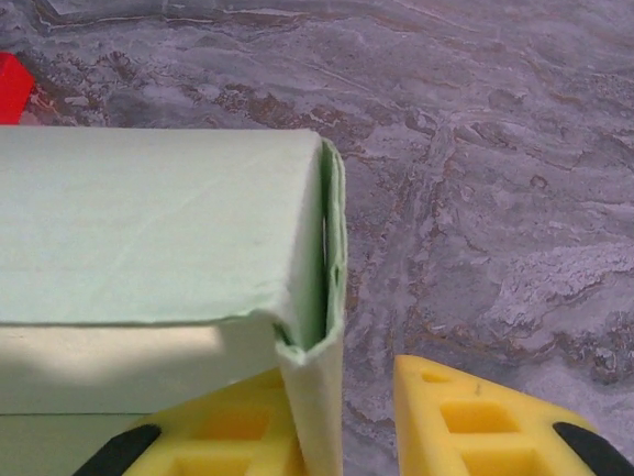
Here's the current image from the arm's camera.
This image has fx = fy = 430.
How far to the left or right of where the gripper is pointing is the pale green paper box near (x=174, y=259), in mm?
27 millimeters left
